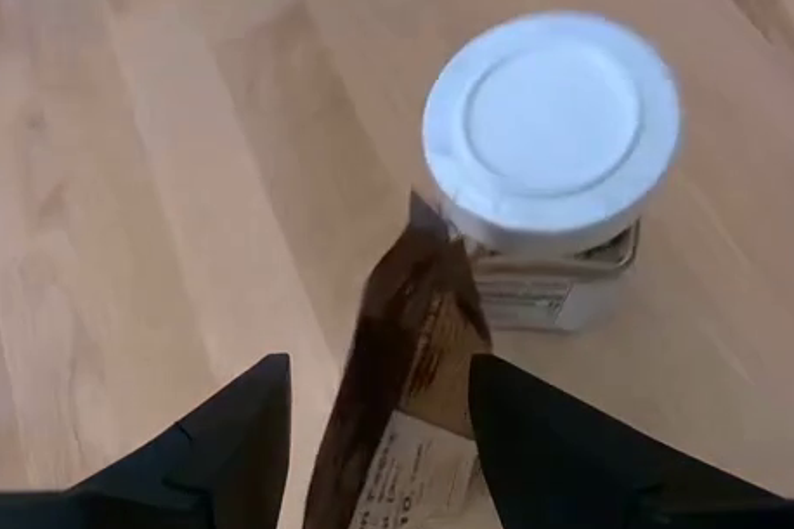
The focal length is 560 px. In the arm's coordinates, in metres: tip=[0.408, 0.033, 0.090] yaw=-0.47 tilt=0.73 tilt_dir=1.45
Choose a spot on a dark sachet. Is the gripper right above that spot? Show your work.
Dark sachet: at (390, 429)
Spot straight below the gripper: (384, 385)
Gap right in the image ≈ 0.004 m
Gap up in the image ≈ -0.009 m
Image right, in the arm's axes = (cos(yaw), sin(yaw)) = (cos(-0.47), sin(-0.47)) = (0.892, -0.453)
Image up, in the arm's axes = (-sin(yaw), cos(yaw)) = (0.453, 0.892)
Move = gap right · image right + gap up · image up = 0.004 · (0.892, -0.453) + (-0.009) · (0.453, 0.892) = (-0.001, -0.010) m
Target = tip + move = (0.408, 0.033) + (-0.001, -0.010) = (0.407, 0.023) m
Distance to move = √((-0.001)² + (-0.010)²) = 0.010 m
Lined up (within 0.02 m)? 0.010 < 0.02, so yes
